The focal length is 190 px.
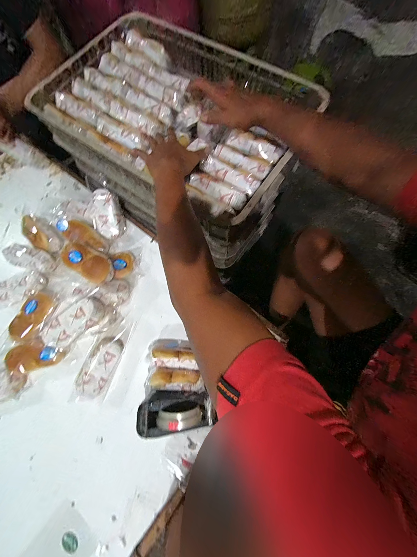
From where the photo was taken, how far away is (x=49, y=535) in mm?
441

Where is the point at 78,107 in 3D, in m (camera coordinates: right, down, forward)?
(-0.320, -0.420, 0.471)

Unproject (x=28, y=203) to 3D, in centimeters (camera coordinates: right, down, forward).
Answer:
(-62.9, -26.2, 67.1)

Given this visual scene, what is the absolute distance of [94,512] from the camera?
1.488 ft

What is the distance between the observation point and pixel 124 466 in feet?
1.536

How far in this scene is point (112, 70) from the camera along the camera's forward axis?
512mm

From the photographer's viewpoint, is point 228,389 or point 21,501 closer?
point 228,389

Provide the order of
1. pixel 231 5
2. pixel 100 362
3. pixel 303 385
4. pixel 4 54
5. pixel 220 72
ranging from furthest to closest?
pixel 231 5 > pixel 4 54 > pixel 220 72 > pixel 100 362 > pixel 303 385

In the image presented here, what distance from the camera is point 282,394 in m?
0.137

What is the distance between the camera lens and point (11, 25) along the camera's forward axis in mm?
574

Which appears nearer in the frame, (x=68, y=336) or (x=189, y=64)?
(x=68, y=336)

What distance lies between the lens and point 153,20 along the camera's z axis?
52.4cm

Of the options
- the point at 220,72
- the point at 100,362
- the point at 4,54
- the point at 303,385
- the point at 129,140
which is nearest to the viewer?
the point at 303,385

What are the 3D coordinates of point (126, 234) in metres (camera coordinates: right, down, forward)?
(-0.265, -0.142, 0.618)

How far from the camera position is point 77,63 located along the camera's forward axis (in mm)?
507

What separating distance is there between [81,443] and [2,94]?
1071 millimetres

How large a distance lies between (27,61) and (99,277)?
777 mm

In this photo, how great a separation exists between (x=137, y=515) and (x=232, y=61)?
1.123 meters

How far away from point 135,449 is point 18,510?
0.292 m

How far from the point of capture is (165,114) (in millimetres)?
470

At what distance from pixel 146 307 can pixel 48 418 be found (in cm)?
36.7

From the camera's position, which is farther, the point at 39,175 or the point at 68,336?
the point at 39,175

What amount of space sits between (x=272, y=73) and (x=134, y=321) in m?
0.720
